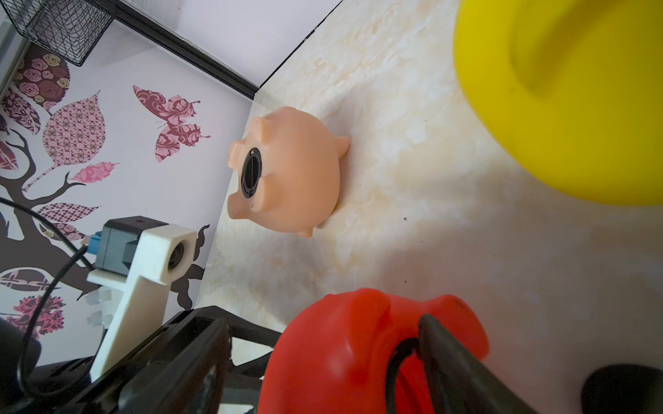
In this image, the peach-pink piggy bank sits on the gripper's left.
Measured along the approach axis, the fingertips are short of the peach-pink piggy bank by 0.123 metres.
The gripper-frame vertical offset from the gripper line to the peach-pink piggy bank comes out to 0.028 metres up.
